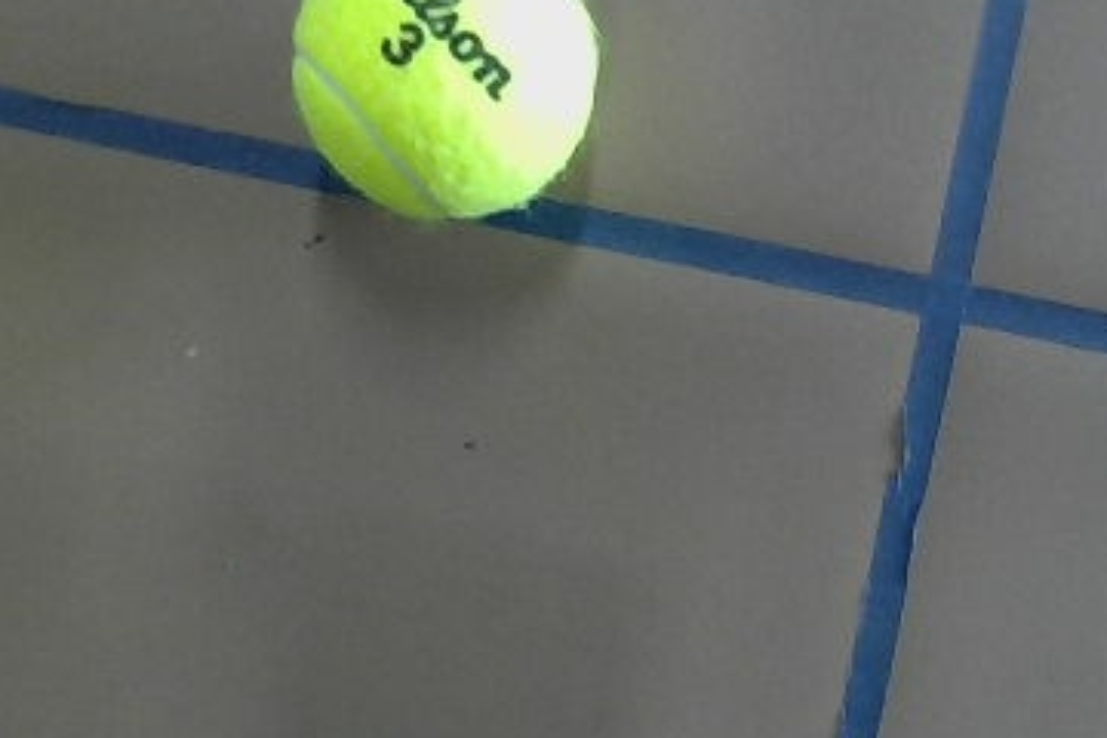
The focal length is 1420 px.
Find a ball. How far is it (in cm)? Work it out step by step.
Pixel: (444, 41)
Edge pixels: (293, 34), (591, 97)
Apparent size = √((591 - 293)² + (97 - 34)²) = 305 px
True size ≈ 6.6 cm
Distance = focal length × true size / apparent size = 1420 × 6.6 / 305 = 30.7 cm
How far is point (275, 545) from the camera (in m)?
0.358
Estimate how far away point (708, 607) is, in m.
0.355
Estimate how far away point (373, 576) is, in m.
0.357
